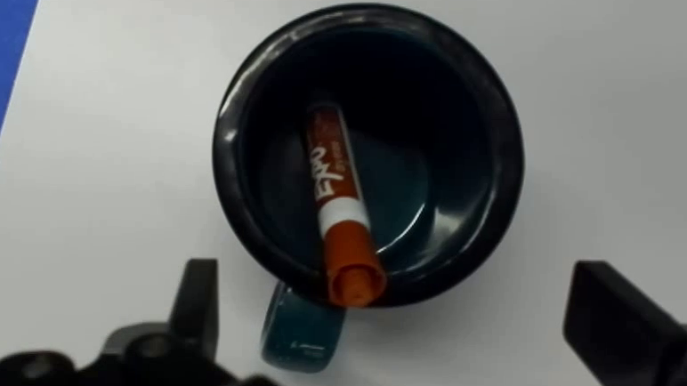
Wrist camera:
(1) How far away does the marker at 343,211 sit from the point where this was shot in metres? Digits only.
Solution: 0.218
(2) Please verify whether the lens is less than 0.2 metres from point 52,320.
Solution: No
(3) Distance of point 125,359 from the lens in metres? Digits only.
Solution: 0.108
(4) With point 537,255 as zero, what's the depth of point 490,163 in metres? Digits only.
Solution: -0.090
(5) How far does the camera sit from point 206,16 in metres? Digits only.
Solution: 0.308
